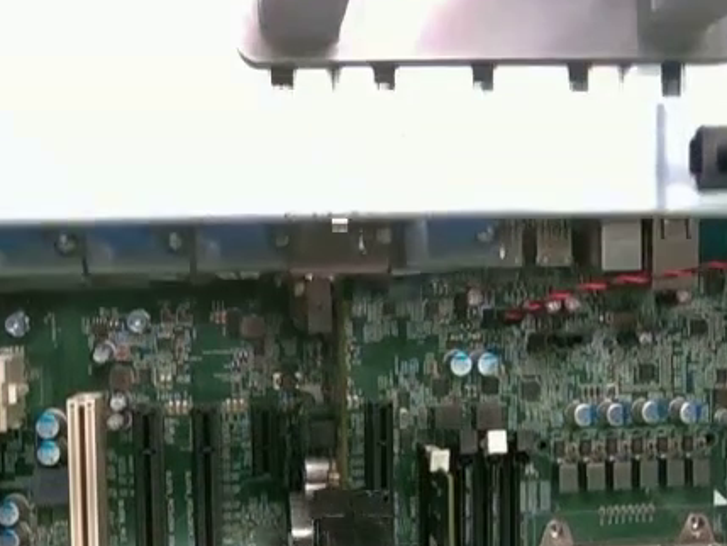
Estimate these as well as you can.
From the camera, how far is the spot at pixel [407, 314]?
The camera is 24.6 cm from the spot at pixel [407, 314].
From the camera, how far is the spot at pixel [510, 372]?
The camera is 25.1 cm from the spot at pixel [510, 372].
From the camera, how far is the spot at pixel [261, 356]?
The camera is 23.7 cm from the spot at pixel [261, 356].
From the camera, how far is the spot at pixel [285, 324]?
The camera is 23.8 cm from the spot at pixel [285, 324].
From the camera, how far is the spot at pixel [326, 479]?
The camera is 18.3 cm from the spot at pixel [326, 479].
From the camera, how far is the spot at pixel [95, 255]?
The camera is 12.4 cm from the spot at pixel [95, 255].
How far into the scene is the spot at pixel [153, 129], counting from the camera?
Close to 8.6 cm.
